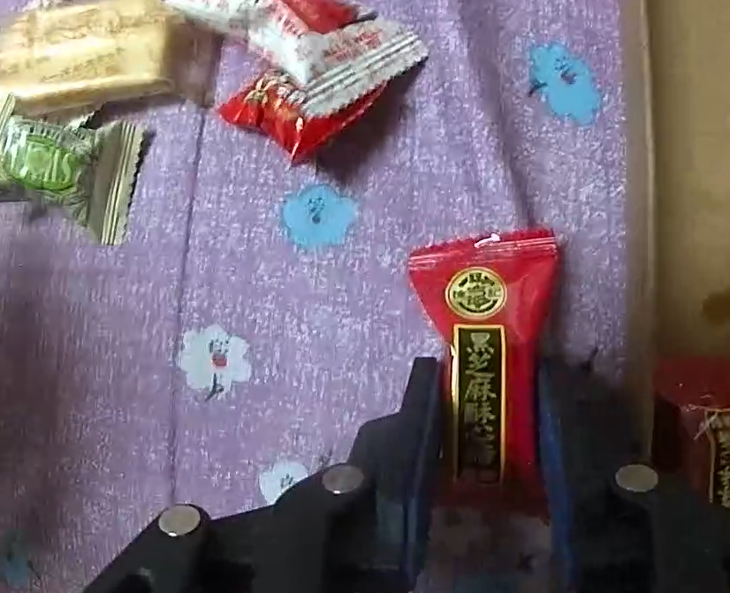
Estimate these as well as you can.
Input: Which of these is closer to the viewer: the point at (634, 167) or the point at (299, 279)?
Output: point at (634, 167)
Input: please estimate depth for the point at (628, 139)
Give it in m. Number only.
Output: 0.123
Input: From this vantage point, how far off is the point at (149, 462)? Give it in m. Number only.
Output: 0.139
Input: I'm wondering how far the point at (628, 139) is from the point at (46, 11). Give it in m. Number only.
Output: 0.188
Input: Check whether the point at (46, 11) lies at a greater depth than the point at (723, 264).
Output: yes
